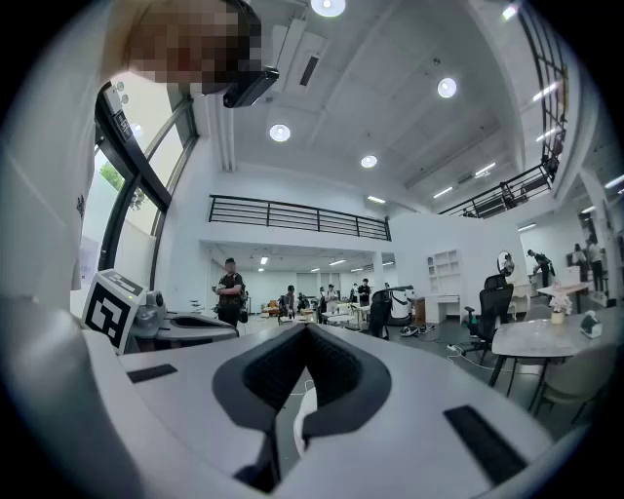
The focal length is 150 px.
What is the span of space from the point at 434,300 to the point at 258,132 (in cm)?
705.6

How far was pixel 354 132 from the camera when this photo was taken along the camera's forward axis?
12.920ft

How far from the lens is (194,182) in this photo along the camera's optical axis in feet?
7.749

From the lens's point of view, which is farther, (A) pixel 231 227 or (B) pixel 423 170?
(B) pixel 423 170

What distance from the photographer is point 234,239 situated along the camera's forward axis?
3.318 m

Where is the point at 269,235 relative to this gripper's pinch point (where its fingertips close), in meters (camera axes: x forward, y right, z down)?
(3.548, -0.982, -0.489)

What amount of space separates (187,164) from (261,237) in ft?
7.606

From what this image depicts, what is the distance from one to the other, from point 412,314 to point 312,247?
3.562m

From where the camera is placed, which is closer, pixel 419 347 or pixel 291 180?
pixel 419 347

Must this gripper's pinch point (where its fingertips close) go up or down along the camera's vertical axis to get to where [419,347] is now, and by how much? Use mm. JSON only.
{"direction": "down", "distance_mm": 1659}

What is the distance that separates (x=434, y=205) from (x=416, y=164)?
3.549m

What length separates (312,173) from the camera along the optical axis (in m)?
4.673

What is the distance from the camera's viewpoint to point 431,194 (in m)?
6.697

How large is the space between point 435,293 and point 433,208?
261.65 inches

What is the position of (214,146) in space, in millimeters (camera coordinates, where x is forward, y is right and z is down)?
(2915, -2394, -2716)

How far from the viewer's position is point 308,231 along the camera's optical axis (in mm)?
4071

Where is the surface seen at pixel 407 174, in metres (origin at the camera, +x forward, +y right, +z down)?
(5.710, 4.633, -3.658)

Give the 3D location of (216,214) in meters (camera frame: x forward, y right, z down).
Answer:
(3.423, -2.385, -0.983)

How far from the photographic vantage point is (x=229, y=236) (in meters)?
3.288

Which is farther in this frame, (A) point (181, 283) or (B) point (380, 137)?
(B) point (380, 137)

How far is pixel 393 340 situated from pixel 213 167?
602.0cm

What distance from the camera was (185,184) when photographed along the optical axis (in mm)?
2100

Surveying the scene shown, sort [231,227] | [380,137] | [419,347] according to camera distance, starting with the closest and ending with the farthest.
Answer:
1. [419,347]
2. [231,227]
3. [380,137]

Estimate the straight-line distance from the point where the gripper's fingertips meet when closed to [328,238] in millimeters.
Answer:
4207

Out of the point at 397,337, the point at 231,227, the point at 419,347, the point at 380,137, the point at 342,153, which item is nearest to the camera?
the point at 419,347

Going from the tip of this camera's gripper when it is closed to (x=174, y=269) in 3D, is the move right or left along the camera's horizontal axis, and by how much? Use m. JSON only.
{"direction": "left", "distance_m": 2.221}

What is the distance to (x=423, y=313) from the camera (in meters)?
3.412
